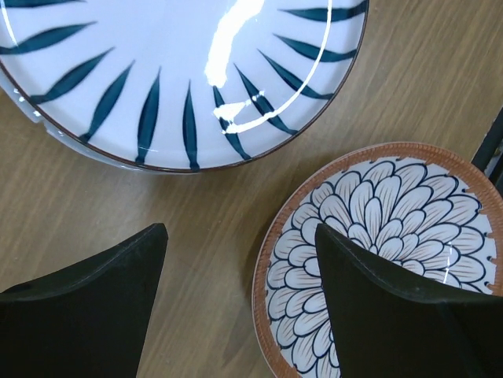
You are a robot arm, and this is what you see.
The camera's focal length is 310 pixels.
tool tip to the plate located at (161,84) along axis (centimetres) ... 7.4
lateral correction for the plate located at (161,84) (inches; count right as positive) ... -1.8
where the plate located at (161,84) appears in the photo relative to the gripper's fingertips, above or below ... above
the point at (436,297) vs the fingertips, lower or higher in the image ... lower
